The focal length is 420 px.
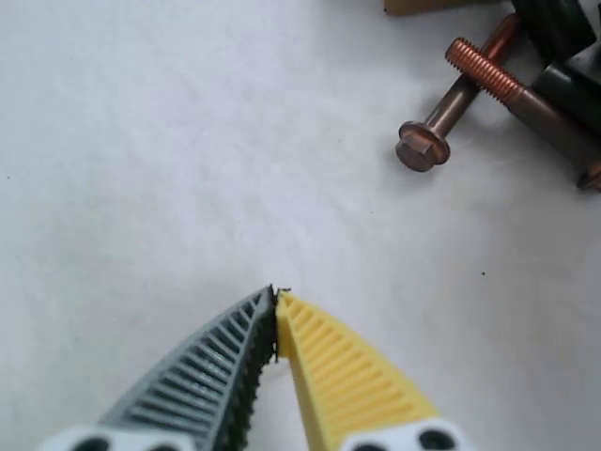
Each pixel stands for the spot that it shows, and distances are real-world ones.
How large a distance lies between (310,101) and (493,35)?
0.245 feet

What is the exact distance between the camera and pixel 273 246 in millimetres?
163

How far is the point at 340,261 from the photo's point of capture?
0.515 feet

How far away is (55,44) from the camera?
0.217m

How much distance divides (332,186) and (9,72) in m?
0.182

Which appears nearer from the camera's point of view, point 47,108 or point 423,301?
point 423,301

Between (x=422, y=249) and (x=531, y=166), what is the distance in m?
0.050

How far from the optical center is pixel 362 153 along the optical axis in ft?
0.550

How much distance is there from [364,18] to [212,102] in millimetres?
76

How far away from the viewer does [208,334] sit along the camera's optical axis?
107 mm

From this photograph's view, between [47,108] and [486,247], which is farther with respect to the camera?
[47,108]

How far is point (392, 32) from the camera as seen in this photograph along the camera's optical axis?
18.0 centimetres

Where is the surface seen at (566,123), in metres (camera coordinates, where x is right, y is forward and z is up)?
(0.090, 0.144, 0.035)

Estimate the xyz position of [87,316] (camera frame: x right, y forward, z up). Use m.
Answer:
(-0.085, 0.170, -0.036)

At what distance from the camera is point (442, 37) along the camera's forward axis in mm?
175

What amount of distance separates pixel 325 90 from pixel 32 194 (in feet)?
0.457

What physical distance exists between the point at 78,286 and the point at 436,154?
149 millimetres

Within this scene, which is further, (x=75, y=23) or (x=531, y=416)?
(x=75, y=23)

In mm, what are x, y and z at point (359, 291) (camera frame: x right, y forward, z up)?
(21, 152, -23)

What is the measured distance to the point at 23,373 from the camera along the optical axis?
169 mm

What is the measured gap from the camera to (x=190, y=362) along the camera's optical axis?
3.88 inches
